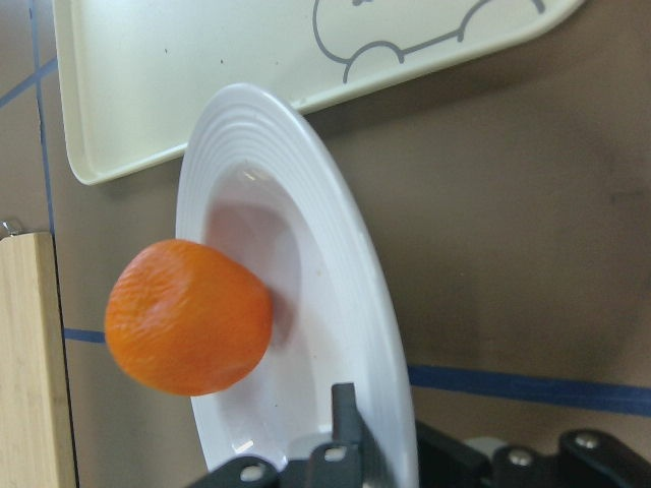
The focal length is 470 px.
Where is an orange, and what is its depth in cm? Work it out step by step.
Pixel: (188, 317)
Edge pixels: (118, 280), (257, 363)
Apparent span = sqrt((257 - 118)^2 + (363 - 280)^2) = 162 px
Real span: about 8.0 cm
Depth = focal length * real span / apparent span = 470 * 8.0 / 162 = 23.2 cm
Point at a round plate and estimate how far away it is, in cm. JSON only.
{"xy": [265, 197], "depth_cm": 22.3}
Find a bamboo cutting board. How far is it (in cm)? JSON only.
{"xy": [37, 458], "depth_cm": 47.1}
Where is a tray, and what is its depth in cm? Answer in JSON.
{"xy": [143, 65], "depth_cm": 31.6}
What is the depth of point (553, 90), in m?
0.165
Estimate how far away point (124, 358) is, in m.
0.224
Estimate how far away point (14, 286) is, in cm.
47.3
